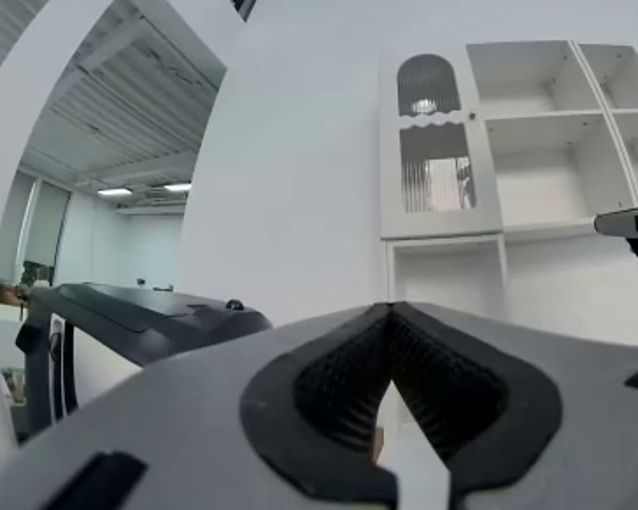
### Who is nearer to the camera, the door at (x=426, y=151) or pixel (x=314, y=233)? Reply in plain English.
Should be the door at (x=426, y=151).

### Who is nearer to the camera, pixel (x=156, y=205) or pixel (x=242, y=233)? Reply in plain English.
Should be pixel (x=242, y=233).

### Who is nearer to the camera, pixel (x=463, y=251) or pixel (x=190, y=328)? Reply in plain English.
Should be pixel (x=190, y=328).

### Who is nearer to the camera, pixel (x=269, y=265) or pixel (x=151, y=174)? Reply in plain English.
Should be pixel (x=269, y=265).

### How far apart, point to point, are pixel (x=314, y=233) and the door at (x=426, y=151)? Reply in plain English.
Straight line: 0.531 m.

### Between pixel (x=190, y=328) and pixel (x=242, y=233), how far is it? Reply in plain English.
That's roughly 0.654 m.

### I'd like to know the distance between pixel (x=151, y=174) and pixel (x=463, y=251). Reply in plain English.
Approximately 4.482 m.

